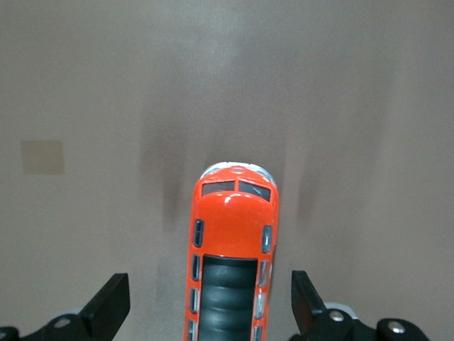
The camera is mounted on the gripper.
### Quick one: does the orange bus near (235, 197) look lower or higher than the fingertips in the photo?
higher

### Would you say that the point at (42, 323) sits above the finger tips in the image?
no

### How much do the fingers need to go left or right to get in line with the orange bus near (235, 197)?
14 millimetres right

